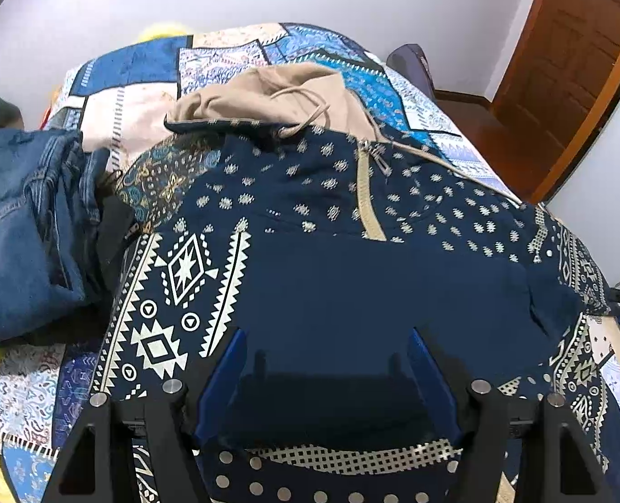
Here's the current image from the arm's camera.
What is the depth value of the point at (230, 160) in cm? A rough figure will do. Answer: approximately 23 centimetres
how far is the point at (175, 176) from the point at (468, 235) in real life
Report lengths in cm. A rough figure will do. Answer: approximately 31 centimetres
How far is it from the point at (508, 185) over to the point at (328, 95) in cm? A rough figure will do. Answer: approximately 130 centimetres
depth from camera for the point at (175, 176)
Report lengths in cm. A rough figure will do. Answer: approximately 27 centimetres
Depth of the point at (468, 235) from the viewer in cm? A rough figure will do. Answer: approximately 24 centimetres
